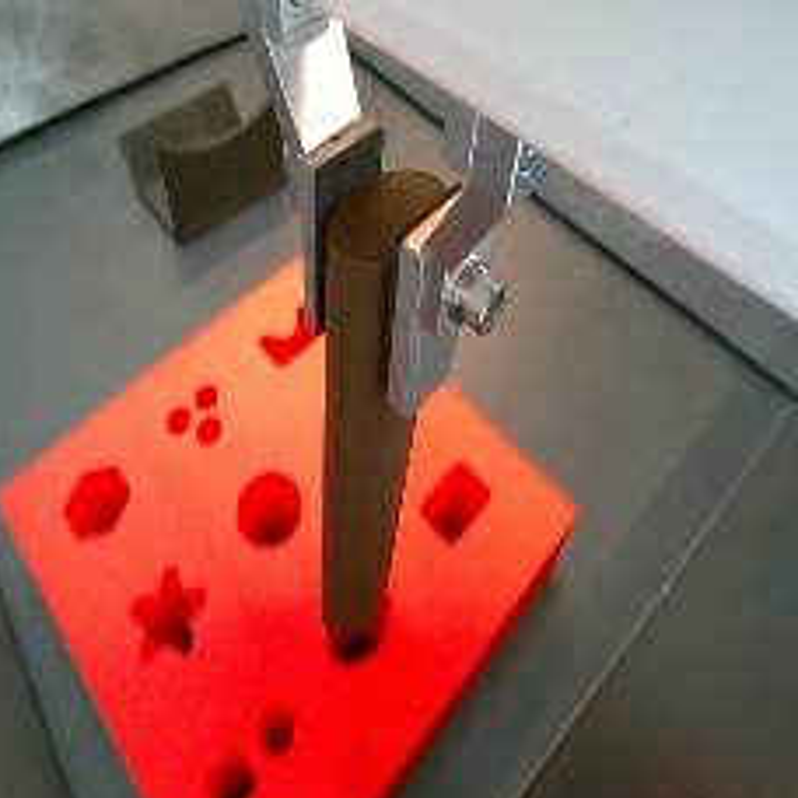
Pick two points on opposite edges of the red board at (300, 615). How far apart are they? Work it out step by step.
Actual size ≈ 23.2 cm
Endpoints: (99, 414), (425, 740)
Size in pixels = √((425 − 99)² + (740 − 414)²) = 461 px
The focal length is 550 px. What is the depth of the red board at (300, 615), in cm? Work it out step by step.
Distance from the camera = focal length × actual size / size in pixels = 550 × 23.2 / 461 = 27.7 cm
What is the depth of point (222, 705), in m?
0.251
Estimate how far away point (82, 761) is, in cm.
28.6
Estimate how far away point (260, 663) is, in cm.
25.9
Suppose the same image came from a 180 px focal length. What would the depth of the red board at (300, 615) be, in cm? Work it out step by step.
Distance from the camera = focal length × actual size / size in pixels = 180 × 23.2 / 461 = 9.1 cm
